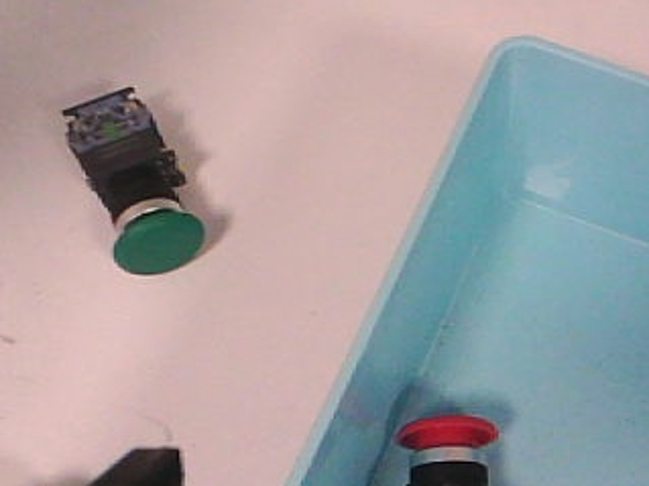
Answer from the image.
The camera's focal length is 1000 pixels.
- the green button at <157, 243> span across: 3.6cm
